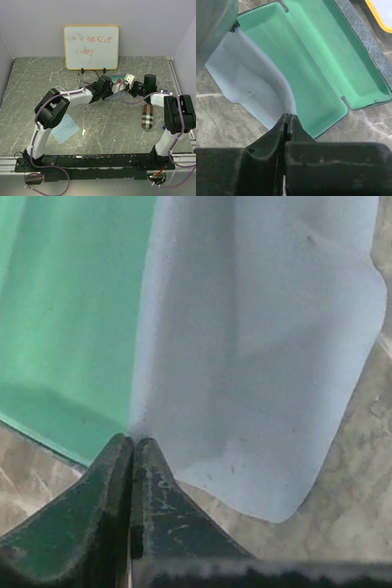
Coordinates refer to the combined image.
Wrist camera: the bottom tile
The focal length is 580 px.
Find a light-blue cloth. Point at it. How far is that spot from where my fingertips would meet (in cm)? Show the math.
Where the fingertips would meet: pixel (135, 446), depth ≈ 14.9 cm
Light-blue cloth: pixel (275, 308), depth ≈ 15.5 cm
Ahead = object depth - fingertip depth = 15.5 - 14.9 = 0.6 cm
Right of the fingertips ≈ 3.7 cm
Down from the fingertips ≈ -3.6 cm
Total distance = sqrt(ahead^2 + right^2 + down^2) = sqrt(0.6^2 + 3.7^2 + (-3.6)^2) = 5.2 cm
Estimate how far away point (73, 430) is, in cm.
17.8
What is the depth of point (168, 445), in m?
0.154
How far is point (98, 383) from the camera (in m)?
0.182
